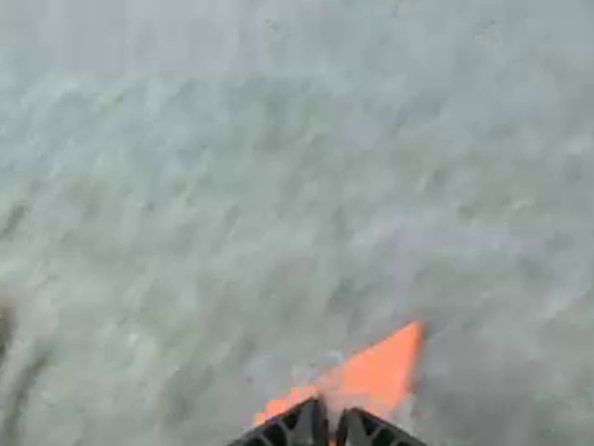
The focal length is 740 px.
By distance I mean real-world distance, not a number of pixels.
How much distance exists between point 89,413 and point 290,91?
12.7cm

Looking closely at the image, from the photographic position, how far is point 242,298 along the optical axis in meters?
0.218

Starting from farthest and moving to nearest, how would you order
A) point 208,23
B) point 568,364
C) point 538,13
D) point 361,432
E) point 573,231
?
point 208,23, point 538,13, point 573,231, point 568,364, point 361,432

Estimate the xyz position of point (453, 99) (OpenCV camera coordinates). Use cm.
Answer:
(5.2, -4.1, 24.8)

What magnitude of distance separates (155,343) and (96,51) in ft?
0.449

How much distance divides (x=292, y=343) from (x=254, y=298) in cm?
1.9

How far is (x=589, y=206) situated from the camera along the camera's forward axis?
0.211 metres

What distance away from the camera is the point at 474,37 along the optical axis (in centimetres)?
26.5

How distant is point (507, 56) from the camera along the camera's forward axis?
10.03 inches

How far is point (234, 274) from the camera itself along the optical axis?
0.224m

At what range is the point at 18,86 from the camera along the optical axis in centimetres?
30.0

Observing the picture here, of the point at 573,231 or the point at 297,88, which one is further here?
the point at 297,88

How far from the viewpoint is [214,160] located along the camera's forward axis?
0.833ft

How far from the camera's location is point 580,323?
0.623 feet

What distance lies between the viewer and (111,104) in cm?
28.2

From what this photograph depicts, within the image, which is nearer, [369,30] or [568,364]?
[568,364]

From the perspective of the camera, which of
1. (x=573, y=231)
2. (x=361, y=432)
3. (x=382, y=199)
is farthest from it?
(x=382, y=199)

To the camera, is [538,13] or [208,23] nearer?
[538,13]

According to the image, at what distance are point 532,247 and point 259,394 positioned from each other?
87 mm

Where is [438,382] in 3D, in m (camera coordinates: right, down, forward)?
(0.037, 0.042, 0.190)

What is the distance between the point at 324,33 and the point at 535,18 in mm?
77

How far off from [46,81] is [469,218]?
17.2 cm

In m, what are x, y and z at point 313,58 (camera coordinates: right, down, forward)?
(0.006, -0.059, 0.275)
